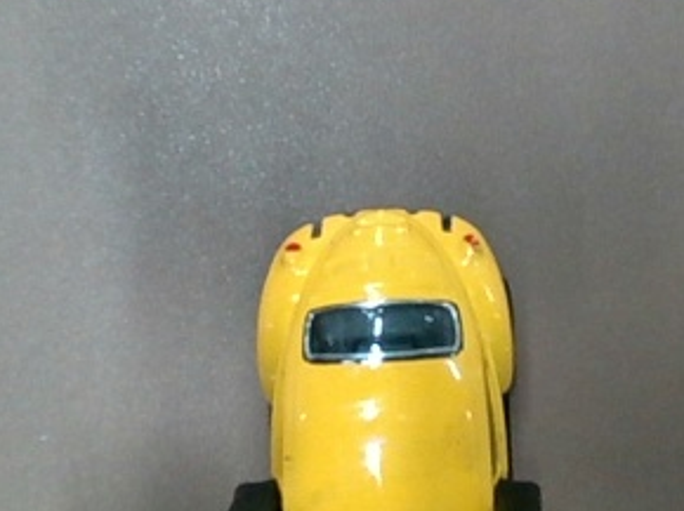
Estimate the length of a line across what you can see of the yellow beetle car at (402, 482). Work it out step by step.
Actual span ≈ 3.6 cm
Endpoints: (279, 482), (494, 482)
Apparent span = 494 - 279 = 215 px
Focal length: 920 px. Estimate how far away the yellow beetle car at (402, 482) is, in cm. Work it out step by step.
Distance = focal length * actual span / apparent span = 920 * 3.6 / 215 = 15.4 cm
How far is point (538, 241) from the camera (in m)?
0.187
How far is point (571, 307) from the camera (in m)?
0.187
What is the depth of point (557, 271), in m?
0.187
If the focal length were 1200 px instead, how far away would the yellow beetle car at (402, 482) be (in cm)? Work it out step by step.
Distance = focal length * actual span / apparent span = 1200 * 3.6 / 215 = 20.1 cm
